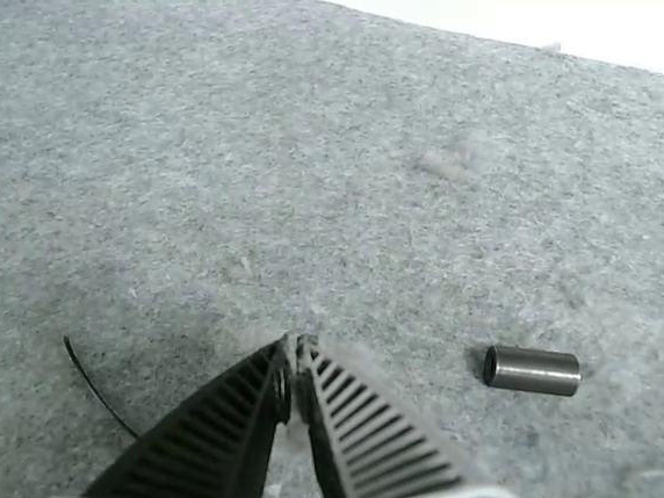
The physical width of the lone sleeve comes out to 17 millimetres.
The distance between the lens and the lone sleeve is 213 millimetres.
